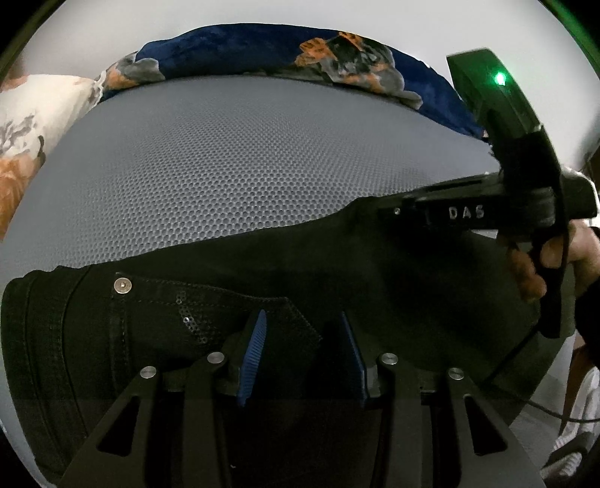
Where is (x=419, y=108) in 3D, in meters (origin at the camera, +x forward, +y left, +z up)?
(0.395, -0.268, 0.322)

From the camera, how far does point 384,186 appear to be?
0.230 m

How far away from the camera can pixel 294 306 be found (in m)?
0.135

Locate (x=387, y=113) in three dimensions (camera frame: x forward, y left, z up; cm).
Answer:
(34.8, -16.1, 25.2)

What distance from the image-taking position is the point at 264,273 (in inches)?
5.52

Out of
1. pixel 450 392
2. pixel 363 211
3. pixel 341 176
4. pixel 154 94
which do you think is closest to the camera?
pixel 450 392

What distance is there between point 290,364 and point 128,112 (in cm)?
40.2

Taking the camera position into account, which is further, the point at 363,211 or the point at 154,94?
the point at 154,94

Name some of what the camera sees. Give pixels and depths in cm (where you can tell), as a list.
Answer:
- sequinned pocket (240, 315): 12.2 cm
- black pants (210, 312): 11.7 cm
- rivet (123, 286): 10.6 cm
- grey mesh mattress (225, 161)

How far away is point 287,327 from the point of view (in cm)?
12.7

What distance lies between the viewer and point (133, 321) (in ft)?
0.323

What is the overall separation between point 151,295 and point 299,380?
96 millimetres

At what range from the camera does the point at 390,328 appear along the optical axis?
0.140 metres

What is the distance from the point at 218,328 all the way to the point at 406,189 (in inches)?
9.32

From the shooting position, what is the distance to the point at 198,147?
208 millimetres

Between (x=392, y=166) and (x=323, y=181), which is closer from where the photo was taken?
(x=323, y=181)

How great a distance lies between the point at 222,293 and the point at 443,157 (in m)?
0.390

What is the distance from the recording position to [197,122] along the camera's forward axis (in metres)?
0.233
